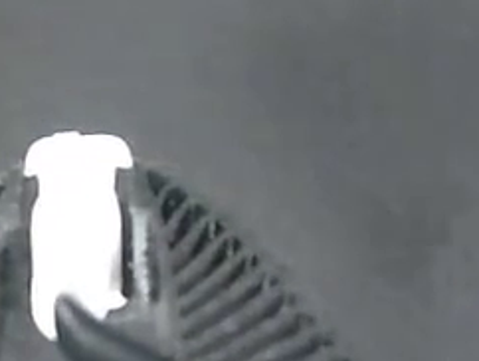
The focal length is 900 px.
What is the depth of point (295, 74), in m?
0.229
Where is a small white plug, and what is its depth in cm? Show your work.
Location: (74, 246)
Endpoints: (30, 236), (123, 236)
Span in pixels = 123 - 30 = 93 px
Real span ≈ 1.2 cm
Distance from the camera = focal length * real span / span in pixels = 900 * 1.2 / 93 = 11.6 cm
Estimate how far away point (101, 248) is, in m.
0.119
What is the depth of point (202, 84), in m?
0.225
